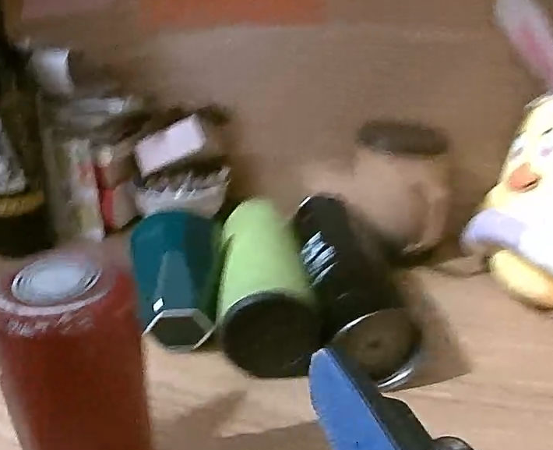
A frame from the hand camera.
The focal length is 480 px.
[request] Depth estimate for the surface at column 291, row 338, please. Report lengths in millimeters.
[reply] 297 millimeters.
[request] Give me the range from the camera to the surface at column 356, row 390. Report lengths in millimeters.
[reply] 100 millimeters.
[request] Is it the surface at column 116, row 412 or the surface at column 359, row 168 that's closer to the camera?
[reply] The surface at column 116, row 412.
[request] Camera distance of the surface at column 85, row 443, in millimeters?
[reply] 158 millimeters.
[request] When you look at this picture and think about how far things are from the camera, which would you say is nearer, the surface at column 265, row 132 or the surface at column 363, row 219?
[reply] The surface at column 363, row 219.
